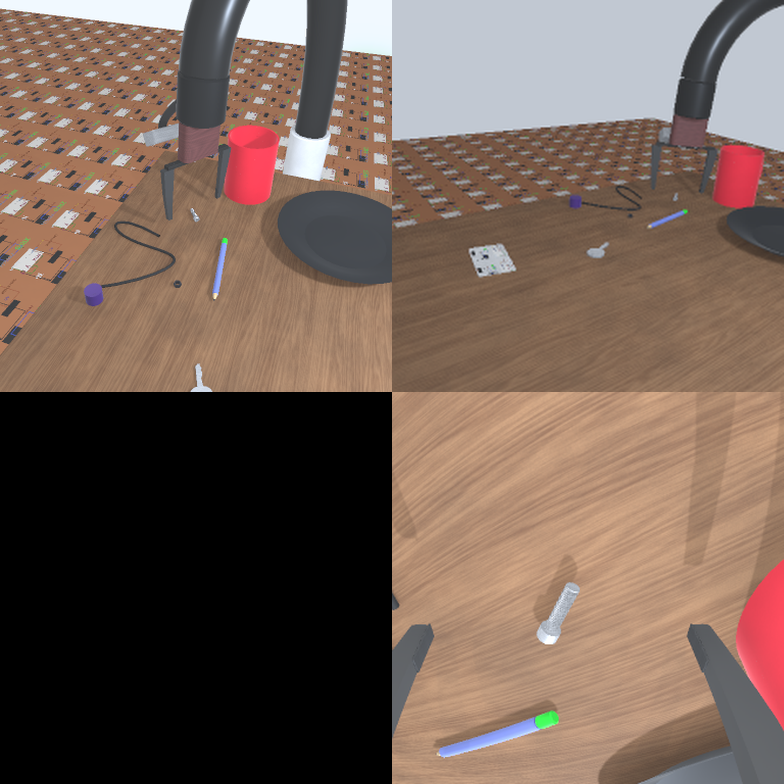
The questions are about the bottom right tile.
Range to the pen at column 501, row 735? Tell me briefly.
Depth: 185mm.
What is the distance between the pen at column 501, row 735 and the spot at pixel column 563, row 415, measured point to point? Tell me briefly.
Somewhere around 182mm.
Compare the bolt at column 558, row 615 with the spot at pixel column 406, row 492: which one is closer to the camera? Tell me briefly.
The spot at pixel column 406, row 492 is closer.
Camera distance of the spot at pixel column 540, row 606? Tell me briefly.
I'd estimate 134mm.
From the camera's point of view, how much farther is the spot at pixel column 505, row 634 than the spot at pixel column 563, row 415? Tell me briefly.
It's 52mm deeper.
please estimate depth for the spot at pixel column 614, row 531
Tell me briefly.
Somewhere near 115mm.
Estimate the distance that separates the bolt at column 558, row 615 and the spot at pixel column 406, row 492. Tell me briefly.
I get 77mm.
